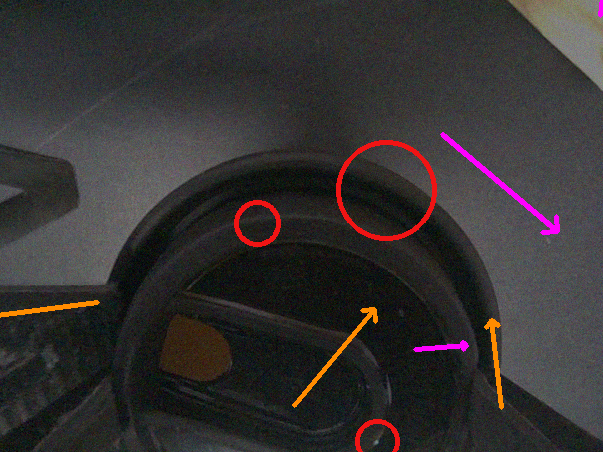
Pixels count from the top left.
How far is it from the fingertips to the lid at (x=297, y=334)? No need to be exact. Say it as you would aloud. two centimetres
